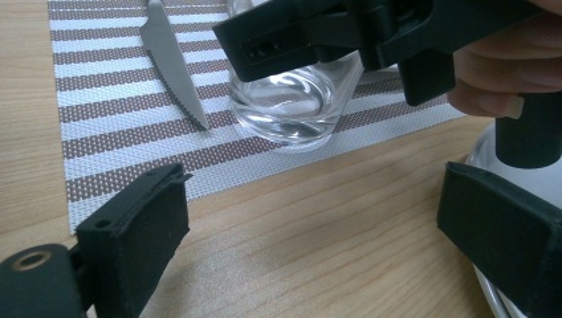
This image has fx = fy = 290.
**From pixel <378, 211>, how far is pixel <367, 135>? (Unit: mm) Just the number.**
51

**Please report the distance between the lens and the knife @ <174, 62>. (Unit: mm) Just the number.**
172

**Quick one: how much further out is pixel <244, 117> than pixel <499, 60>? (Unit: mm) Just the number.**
59

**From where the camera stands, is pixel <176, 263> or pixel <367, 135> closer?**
pixel <176, 263>

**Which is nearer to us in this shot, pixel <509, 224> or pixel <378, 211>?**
pixel <509, 224>

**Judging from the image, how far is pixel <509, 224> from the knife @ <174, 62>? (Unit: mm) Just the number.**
174

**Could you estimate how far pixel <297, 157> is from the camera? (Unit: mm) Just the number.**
154

